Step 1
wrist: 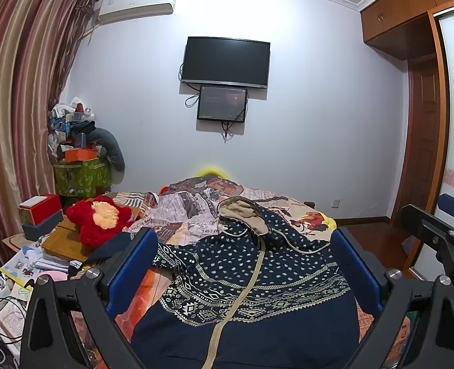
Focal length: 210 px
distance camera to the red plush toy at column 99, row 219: 0.66 metres.
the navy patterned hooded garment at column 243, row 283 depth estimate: 0.45 metres.
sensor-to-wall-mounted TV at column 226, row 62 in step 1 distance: 1.51 metres.
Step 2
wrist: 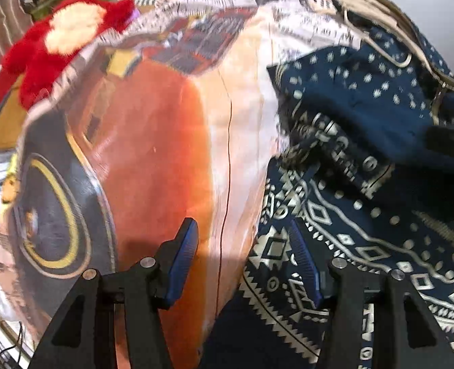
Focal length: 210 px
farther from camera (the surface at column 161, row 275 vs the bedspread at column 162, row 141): The bedspread at column 162, row 141.
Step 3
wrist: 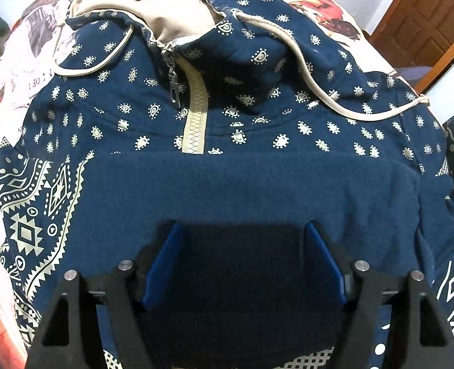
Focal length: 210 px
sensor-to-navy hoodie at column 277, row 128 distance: 0.13 metres.
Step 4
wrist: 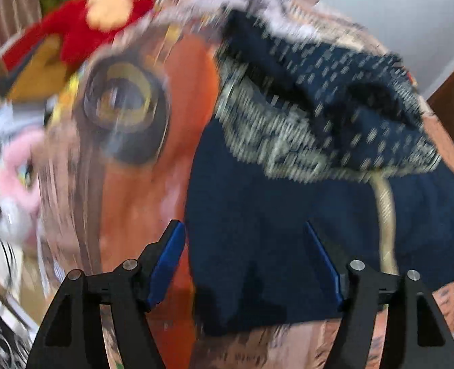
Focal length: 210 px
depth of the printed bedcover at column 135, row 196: 0.16 metres.
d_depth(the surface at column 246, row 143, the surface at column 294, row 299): 0.07 metres.
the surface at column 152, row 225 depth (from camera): 0.17 metres.
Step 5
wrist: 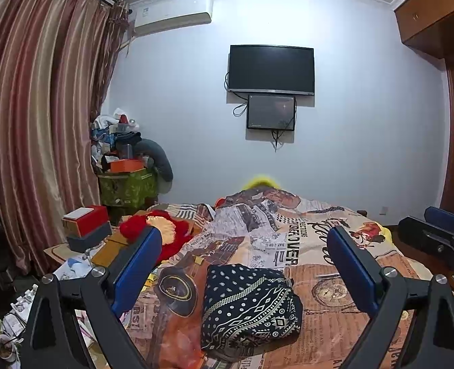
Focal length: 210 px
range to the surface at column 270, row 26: 1.43 metres.
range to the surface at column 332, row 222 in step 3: 0.11 metres.
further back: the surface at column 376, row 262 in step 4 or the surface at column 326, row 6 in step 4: The surface at column 326, row 6 in step 4.
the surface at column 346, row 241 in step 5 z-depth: 0.09 metres.
